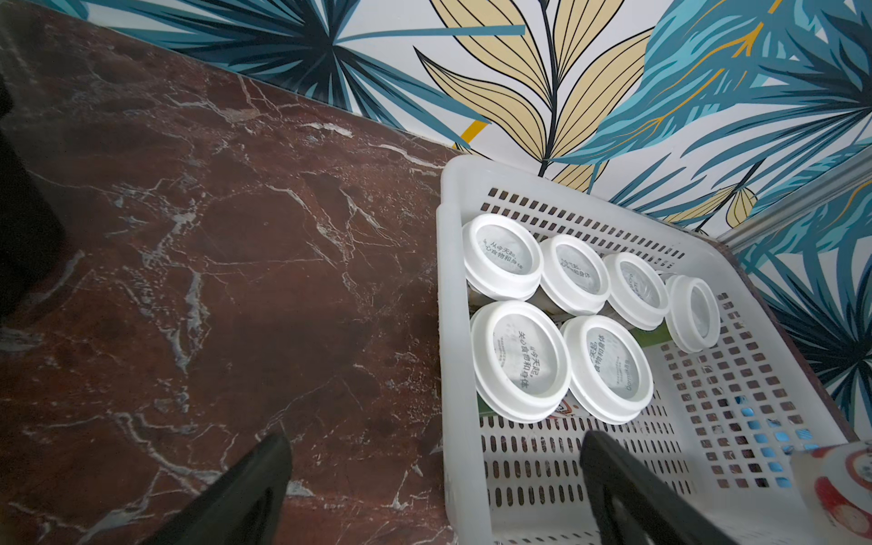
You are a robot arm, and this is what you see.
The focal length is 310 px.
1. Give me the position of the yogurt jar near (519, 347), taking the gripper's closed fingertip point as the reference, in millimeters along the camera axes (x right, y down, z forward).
56, -3, 109
